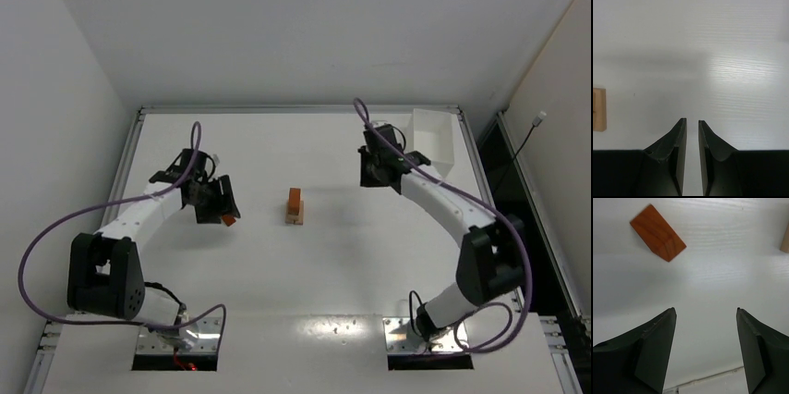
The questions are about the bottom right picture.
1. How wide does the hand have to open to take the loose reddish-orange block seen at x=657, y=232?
3 centimetres, roughly.
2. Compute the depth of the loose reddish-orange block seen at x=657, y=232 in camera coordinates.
It's 17 centimetres away.
